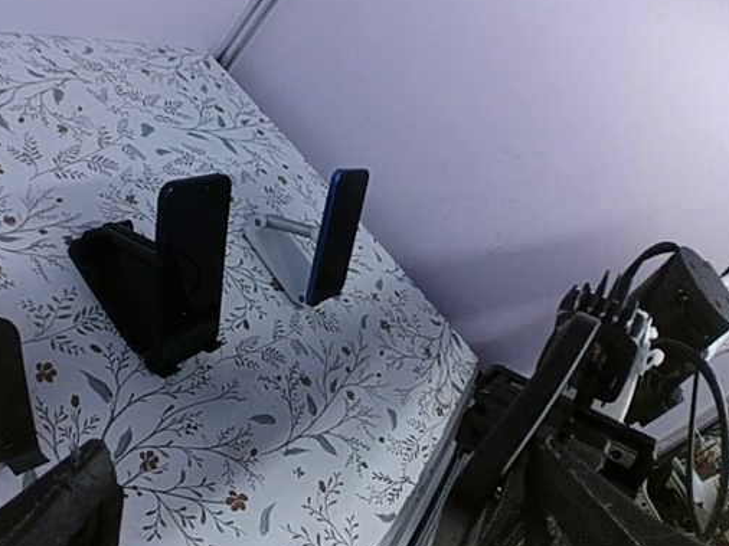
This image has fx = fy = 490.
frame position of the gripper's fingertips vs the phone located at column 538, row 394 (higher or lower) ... lower
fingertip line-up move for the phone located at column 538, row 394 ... right 47 mm, up 12 mm
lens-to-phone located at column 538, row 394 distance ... 96 mm
